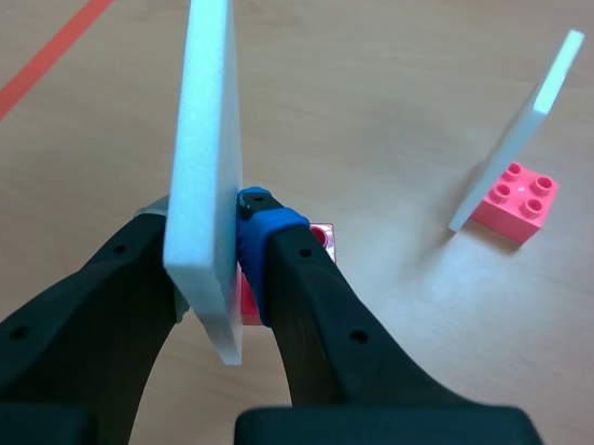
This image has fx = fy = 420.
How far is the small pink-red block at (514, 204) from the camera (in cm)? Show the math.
Real size: about 3.6 cm
Endpoints: (500, 233), (531, 170)
Size in pixels = sqrt((531 - 500)^2 + (233 - 170)^2) = 70 px
Depth = focal length * real size / size in pixels = 420 * 3.6 / 70 = 21.6 cm
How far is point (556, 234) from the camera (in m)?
0.227
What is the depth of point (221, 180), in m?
0.085
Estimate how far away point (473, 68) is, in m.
0.296
